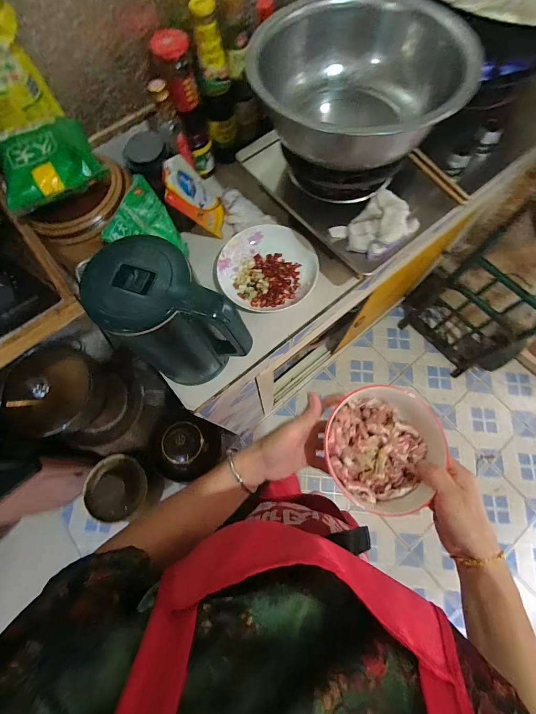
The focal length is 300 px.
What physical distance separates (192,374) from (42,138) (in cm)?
40.6

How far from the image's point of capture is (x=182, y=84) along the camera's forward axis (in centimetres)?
55.5

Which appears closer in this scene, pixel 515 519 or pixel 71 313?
pixel 71 313

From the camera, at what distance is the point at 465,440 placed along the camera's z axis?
1.273 m

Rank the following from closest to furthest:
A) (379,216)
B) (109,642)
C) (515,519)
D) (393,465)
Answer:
(109,642)
(393,465)
(379,216)
(515,519)

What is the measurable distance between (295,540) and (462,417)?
1339mm

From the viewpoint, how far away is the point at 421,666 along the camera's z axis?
207 mm

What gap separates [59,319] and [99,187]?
0.867ft

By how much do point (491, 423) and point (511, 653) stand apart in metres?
1.249

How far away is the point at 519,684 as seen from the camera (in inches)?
11.04

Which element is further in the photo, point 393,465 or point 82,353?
point 82,353

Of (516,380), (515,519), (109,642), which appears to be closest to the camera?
(109,642)

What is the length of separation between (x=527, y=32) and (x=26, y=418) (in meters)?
1.467

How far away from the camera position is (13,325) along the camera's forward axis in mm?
407

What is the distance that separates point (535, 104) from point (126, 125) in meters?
0.869

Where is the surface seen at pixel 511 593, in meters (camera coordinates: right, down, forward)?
(0.243, 0.237, 0.302)

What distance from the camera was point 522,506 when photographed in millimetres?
1189

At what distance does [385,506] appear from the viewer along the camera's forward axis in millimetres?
381

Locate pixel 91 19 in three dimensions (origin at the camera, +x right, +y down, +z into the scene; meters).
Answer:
(-0.275, -0.526, 0.470)

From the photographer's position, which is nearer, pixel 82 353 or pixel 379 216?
pixel 379 216

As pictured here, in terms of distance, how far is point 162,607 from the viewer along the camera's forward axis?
201 millimetres

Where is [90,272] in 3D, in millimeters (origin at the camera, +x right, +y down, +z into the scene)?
(-215, -102, 365)

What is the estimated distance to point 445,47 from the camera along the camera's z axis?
1.474ft
